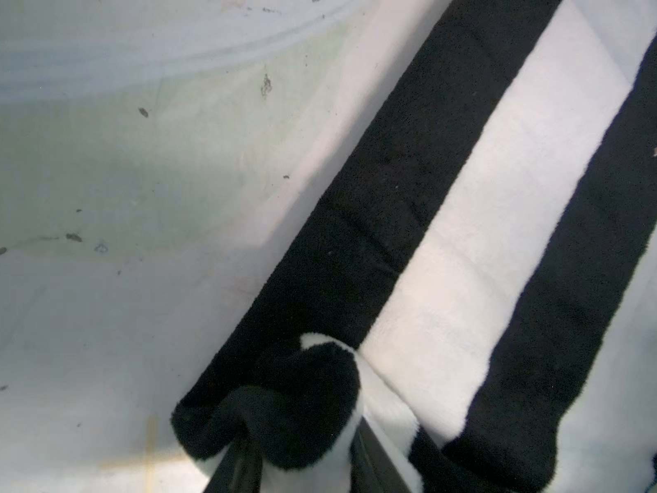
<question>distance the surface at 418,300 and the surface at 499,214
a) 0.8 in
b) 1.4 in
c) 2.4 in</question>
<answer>c</answer>
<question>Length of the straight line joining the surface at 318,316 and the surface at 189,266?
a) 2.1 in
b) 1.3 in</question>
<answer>a</answer>
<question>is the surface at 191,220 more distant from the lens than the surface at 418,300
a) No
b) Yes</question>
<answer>a</answer>
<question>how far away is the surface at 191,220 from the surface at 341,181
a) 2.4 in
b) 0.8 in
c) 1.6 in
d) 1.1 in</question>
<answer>a</answer>
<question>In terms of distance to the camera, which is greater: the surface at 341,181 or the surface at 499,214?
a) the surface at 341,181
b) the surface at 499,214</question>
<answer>b</answer>
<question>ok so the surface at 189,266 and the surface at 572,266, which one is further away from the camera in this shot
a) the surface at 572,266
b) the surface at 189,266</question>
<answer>a</answer>
